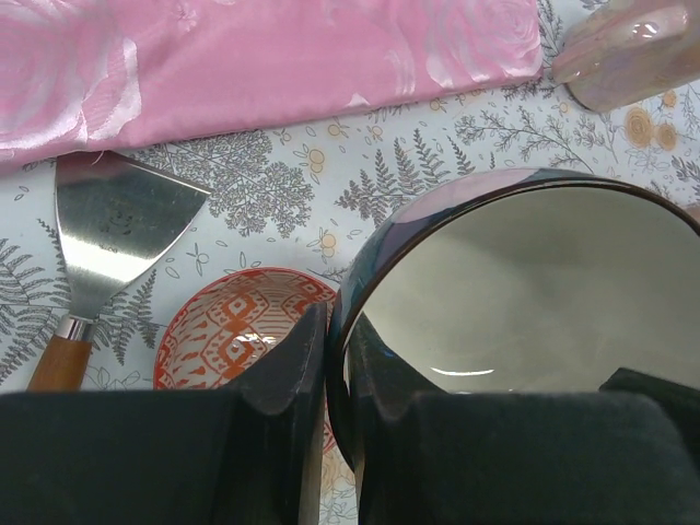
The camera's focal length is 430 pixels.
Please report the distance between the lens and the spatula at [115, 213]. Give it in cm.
25.6 centimeters
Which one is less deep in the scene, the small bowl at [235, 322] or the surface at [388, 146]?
the small bowl at [235, 322]
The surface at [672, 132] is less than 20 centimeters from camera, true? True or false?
false
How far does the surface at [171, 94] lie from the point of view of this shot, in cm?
25.4 centimeters
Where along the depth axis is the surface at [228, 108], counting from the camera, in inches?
10.5 inches
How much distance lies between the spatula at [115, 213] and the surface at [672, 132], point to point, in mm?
512 millimeters
